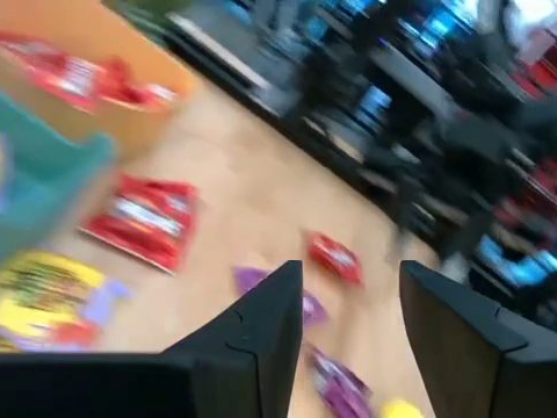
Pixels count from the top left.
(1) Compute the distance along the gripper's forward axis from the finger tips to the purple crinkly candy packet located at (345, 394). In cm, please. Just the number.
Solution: 16.5
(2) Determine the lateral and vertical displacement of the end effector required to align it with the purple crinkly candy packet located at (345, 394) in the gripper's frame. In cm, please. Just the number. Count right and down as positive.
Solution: 1.5, 21.3
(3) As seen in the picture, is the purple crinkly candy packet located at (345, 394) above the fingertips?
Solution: no
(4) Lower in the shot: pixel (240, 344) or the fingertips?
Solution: pixel (240, 344)
